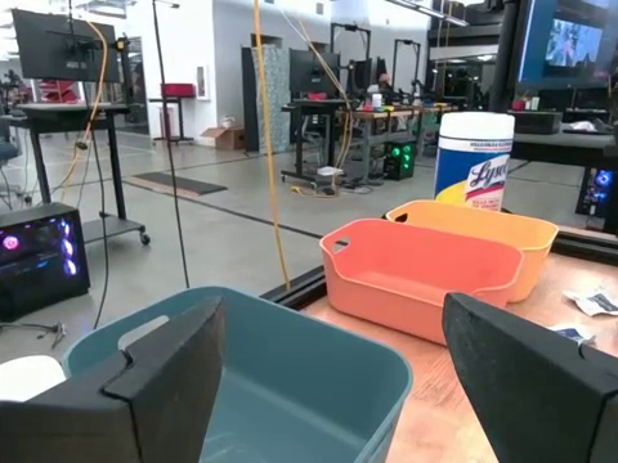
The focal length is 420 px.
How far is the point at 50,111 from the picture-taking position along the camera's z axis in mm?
2057

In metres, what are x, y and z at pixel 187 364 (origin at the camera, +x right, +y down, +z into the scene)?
(-0.023, 0.025, 0.077)

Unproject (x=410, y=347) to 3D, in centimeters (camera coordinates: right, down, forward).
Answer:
(10.2, 11.8, 42.3)

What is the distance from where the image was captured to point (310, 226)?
9.560 feet

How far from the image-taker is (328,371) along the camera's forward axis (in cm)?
30.9

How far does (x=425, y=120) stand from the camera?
4.863 m

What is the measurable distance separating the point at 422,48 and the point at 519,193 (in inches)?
87.42

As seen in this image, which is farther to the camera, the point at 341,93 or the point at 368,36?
the point at 368,36

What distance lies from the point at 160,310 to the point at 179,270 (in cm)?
199.6

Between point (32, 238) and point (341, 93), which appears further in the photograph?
point (341, 93)

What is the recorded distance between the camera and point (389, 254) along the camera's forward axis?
1.858 feet

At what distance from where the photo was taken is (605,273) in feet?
1.988

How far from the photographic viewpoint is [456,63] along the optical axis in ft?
15.658

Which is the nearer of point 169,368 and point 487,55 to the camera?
point 169,368

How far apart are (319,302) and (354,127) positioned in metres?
3.994

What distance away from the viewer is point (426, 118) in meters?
4.874

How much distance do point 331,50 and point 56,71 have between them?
3.275 meters
